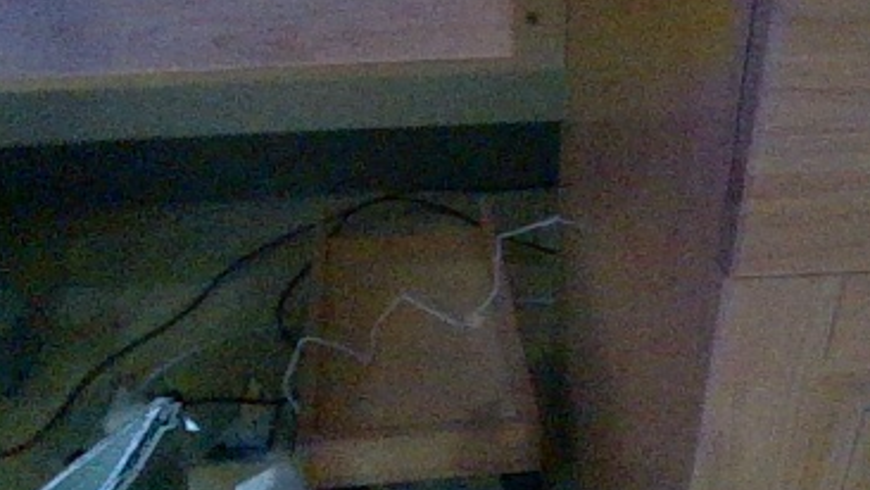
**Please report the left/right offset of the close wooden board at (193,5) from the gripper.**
Approximately 4.5in left.

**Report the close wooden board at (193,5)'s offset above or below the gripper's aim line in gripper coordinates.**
It's 1.3in down.

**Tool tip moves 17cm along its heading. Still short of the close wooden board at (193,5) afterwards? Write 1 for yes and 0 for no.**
1

